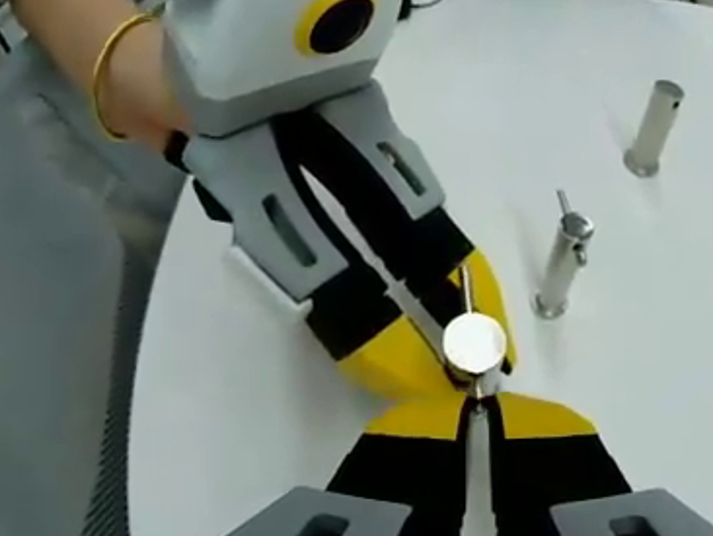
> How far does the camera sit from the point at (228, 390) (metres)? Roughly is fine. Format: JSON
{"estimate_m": 0.20}
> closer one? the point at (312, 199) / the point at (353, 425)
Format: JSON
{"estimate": "point at (312, 199)"}
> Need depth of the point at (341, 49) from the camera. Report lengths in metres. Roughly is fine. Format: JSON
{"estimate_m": 0.12}
